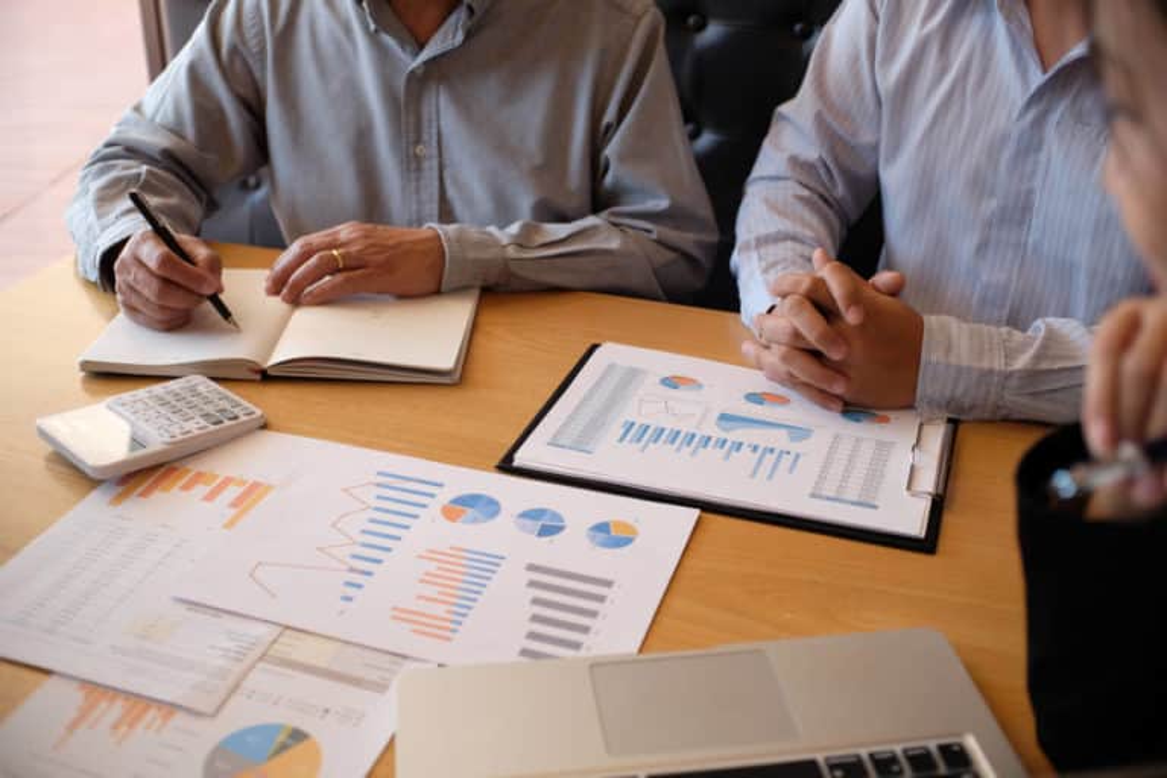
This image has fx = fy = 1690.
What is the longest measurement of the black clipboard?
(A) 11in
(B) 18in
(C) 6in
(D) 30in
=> A
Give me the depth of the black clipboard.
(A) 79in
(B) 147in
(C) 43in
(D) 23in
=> C
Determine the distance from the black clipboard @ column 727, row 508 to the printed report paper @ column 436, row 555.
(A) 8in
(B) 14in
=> A
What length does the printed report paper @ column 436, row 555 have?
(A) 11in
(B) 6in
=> A
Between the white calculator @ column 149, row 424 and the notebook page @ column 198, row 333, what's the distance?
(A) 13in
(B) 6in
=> B
